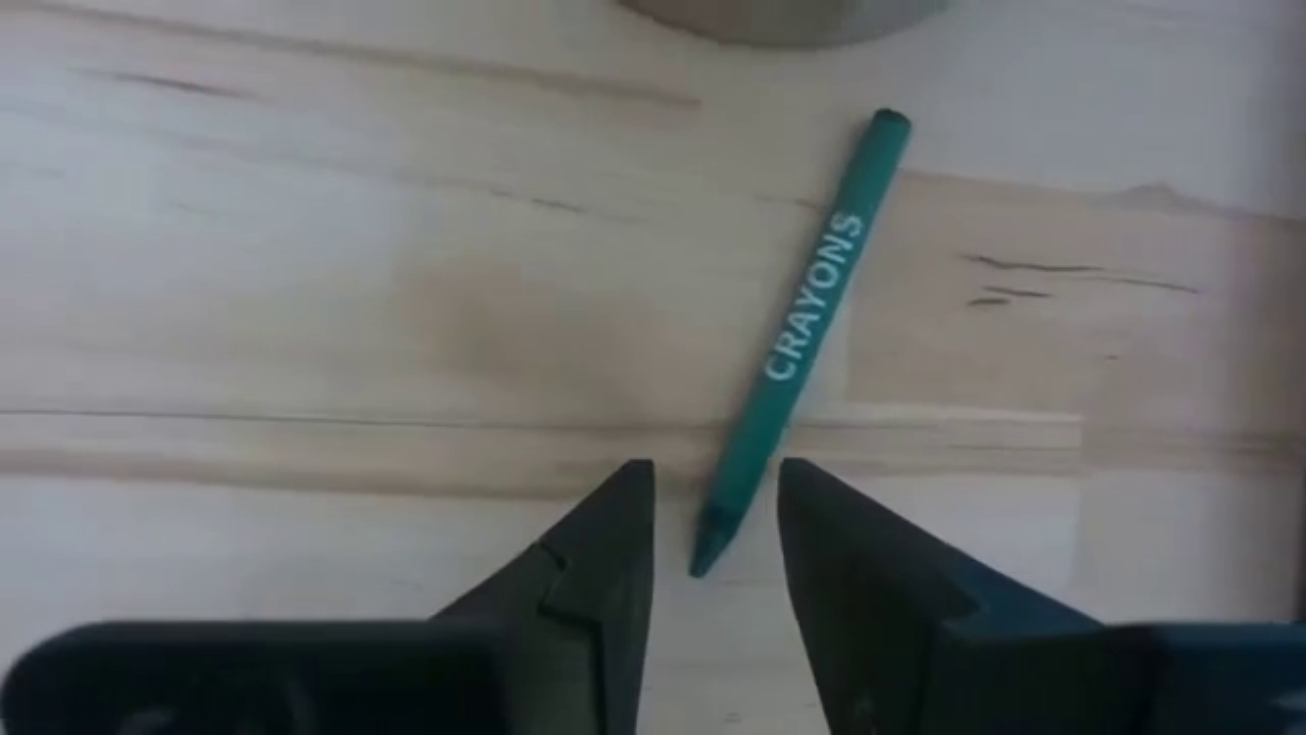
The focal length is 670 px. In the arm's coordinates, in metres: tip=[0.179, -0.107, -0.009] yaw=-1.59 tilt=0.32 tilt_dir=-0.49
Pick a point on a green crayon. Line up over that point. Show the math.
Green crayon: pixel (794, 350)
Spot straight below the gripper: (701, 467)
Offset right in the image ≈ 0.017 m
Offset up in the image ≈ 0.022 m
Image right, in the arm's axes = (cos(yaw), sin(yaw)) = (cos(-1.59), sin(-1.59)) = (-0.019, -1.000)
Image up, in the arm's axes = (-sin(yaw), cos(yaw)) = (1.000, -0.019)
Move = offset right × image right + offset up × image up = 0.017 × (-0.019, -1.000) + 0.022 × (1.000, -0.019) = (0.022, -0.017) m
Target = tip + move = (0.179, -0.107) + (0.022, -0.017) = (0.201, -0.124) m
Distance to move = √(0.022² + (-0.017)²) = 0.028 m
Lined up to begin with (within 0.02 m)? 0.028 ≥ 0.02, so no
